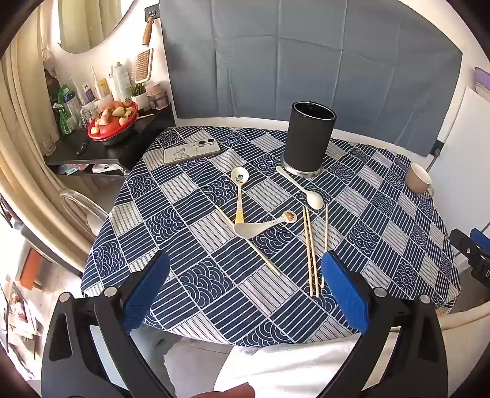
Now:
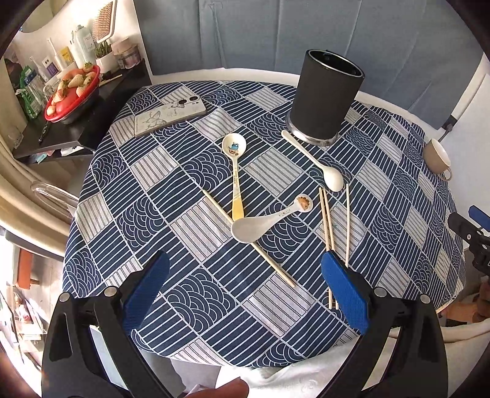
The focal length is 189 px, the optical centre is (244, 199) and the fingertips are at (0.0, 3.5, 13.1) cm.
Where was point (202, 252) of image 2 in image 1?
[211, 246]
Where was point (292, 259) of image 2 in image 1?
[278, 255]
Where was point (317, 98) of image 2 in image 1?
[300, 140]
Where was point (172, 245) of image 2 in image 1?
[188, 241]
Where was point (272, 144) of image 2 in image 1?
[268, 176]
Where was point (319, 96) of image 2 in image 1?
[302, 138]
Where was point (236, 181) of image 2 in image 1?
[240, 199]
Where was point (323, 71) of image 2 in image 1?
[303, 118]
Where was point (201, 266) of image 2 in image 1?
[209, 256]
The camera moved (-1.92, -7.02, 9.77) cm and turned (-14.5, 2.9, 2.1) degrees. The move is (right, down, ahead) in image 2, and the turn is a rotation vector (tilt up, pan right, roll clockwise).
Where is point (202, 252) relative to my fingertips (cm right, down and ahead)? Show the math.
Same point in image 1: (211, 246)
Lens distortion: small
With the camera's turn undone = (211, 246) rotated by (14.5, -2.9, -2.1) degrees = (203, 199)
Disparity in y = 199 - 252 = -53 px
Pixels from centre = 199 - 199 = 0 px
Depth = (focal length * move down - pixels from centre * move ahead) / disparity = (189 * (-7.02) - 0 * 9.77) / (-53) = (-1326.78 - 0) / (-53) = -1326.78 / (-53) = 25.0 cm
Right of the camera ≈ -5.8 cm
Down from the camera ≈ 7.5 cm
From the fingertips = (right, down, depth) - fingertips = (-5.8, 7.5, 25.0) - (0.0, 3.5, 13.1) = (-5.8, 4.0, 11.9) cm
Would closing now pinch that exact spot? no
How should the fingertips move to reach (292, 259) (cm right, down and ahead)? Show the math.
Same point in image 1: (278, 255)
Lens distortion: small
With the camera's turn undone = (278, 255) rotated by (14.5, -2.9, -2.1) degrees = (268, 204)
Disparity in y = 204 - 259 = -55 px
Pixels from centre = 204 - 199 = 5 px
Depth = (focal length * move down - pixels from centre * move ahead) / disparity = (189 * (-7.02) - 5 * 9.77) / (-55) = (-1326.78 - 48.85) / (-55) = -1375.63 / (-55) = 25.0 cm
Right of the camera ≈ 6.7 cm
Down from the camera ≈ 8.4 cm
From the fingertips = (right, down, depth) - fingertips = (6.7, 8.4, 25.0) - (0.0, 3.5, 13.1) = (6.7, 4.9, 11.9) cm
Would closing now pinch that exact spot? no
